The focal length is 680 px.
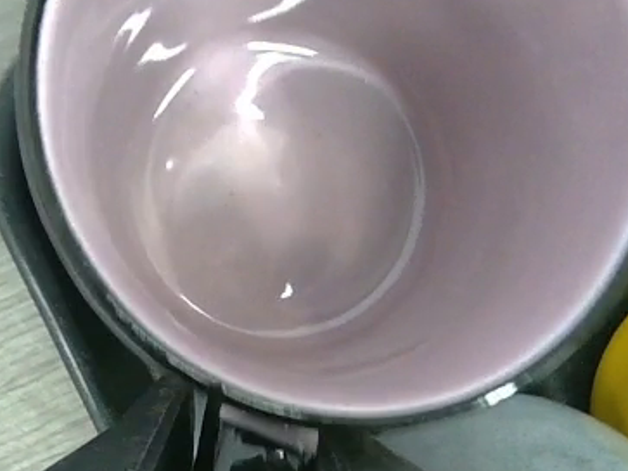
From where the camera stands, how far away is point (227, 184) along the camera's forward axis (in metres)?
0.165

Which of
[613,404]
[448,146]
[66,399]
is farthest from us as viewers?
[613,404]

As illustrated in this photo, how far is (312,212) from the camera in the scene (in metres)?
0.169

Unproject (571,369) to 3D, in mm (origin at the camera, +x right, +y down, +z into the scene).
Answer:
(81, 43, 218)

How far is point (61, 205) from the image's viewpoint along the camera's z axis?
95 millimetres

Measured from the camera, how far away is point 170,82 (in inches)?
5.91

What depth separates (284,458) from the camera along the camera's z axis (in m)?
0.107

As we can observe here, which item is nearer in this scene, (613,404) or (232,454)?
(232,454)

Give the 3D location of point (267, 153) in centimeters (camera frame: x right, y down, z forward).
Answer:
(-1.2, -1.9, 16.5)

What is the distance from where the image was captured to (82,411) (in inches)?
7.01

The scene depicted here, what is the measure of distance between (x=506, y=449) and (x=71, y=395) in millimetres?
112

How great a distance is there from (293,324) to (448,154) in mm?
55

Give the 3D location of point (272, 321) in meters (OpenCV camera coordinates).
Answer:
(-0.011, 0.022, 0.169)

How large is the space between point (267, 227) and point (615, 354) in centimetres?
12.0

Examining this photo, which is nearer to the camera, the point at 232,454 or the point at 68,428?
the point at 232,454

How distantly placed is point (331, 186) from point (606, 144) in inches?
2.67

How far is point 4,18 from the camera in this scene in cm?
16.2

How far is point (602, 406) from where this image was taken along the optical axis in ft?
0.703

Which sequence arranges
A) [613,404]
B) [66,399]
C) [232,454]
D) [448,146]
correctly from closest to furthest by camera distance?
[232,454] → [448,146] → [66,399] → [613,404]

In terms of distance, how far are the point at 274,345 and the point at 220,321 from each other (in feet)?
0.053

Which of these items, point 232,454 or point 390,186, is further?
point 390,186

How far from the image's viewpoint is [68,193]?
9.6cm

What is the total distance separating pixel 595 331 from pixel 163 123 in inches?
5.84
